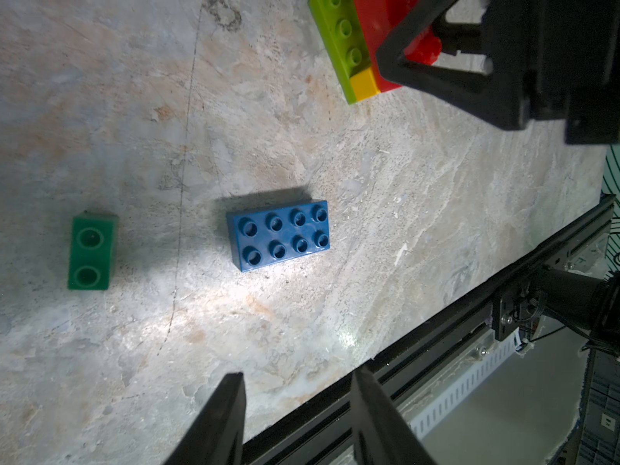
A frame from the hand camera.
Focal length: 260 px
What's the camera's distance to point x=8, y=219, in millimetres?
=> Estimated at 109 mm.
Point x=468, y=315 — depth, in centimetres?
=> I'd estimate 32.4 cm.
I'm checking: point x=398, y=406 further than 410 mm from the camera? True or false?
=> False.
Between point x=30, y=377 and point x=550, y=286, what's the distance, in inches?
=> Estimated: 20.3 in.
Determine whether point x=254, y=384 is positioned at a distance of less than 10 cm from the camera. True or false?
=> False.
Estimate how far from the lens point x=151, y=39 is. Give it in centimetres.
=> Looks like 12.7 cm.
